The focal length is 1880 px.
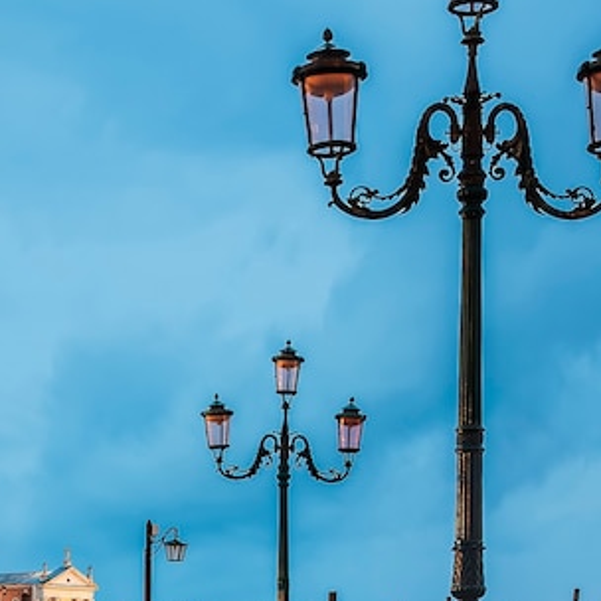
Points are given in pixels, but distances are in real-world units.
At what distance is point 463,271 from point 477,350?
514 millimetres

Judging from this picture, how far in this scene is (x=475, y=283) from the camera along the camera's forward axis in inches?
474

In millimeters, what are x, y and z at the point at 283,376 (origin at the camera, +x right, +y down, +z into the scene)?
(-196, 888, 21912)

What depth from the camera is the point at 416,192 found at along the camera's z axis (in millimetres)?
12382

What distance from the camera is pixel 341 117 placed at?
12.0 metres

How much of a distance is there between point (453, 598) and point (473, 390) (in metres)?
1.35

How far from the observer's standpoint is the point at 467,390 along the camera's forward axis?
39.4 ft

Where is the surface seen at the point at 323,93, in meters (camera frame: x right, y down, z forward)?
(0.14, -1.30, 11.99)

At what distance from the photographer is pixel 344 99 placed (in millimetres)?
11999

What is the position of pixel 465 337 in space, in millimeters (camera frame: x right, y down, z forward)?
(1049, 236, 12056)

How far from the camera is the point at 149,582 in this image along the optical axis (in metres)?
41.8

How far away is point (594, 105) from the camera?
12.1m

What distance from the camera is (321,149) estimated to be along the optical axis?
12.1 m

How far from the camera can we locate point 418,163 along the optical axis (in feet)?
40.6
